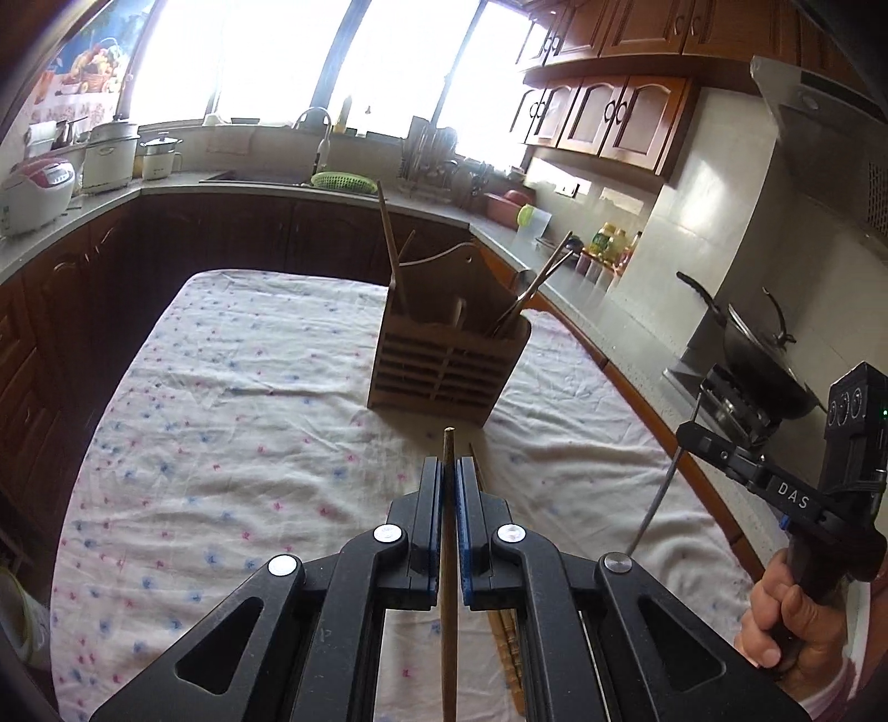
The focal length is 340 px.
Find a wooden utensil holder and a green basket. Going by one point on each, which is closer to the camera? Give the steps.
Wooden utensil holder: pixel (433, 367), depth ≈ 34.9 cm
Green basket: pixel (331, 181), depth ≈ 115.0 cm
Depths: 34.9 < 115.0
Closer to the camera: wooden utensil holder
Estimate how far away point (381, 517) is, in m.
0.27
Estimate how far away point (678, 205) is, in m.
0.76
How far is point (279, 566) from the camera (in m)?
0.06
